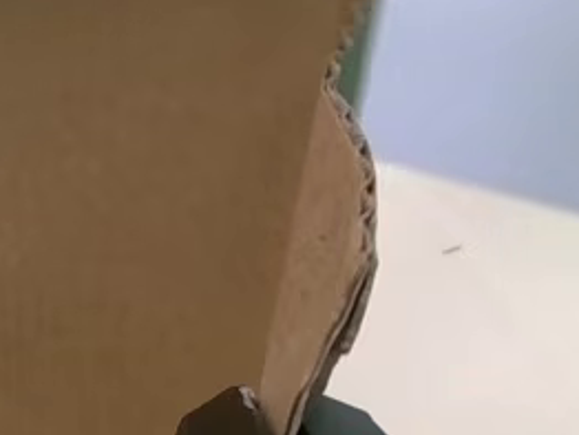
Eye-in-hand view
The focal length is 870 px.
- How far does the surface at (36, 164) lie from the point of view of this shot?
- 0.121 meters.
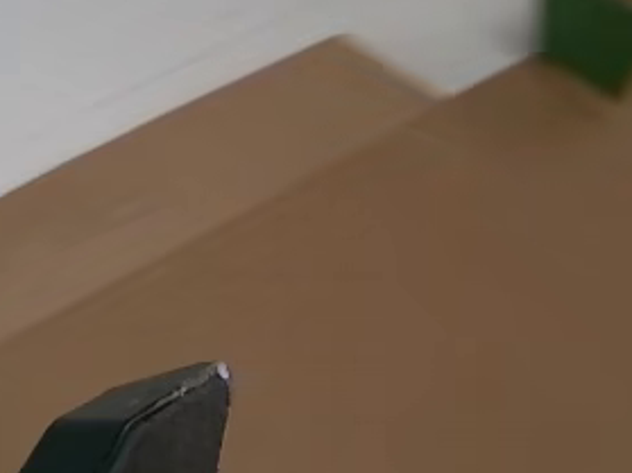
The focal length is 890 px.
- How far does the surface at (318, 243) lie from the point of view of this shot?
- 0.271 meters.
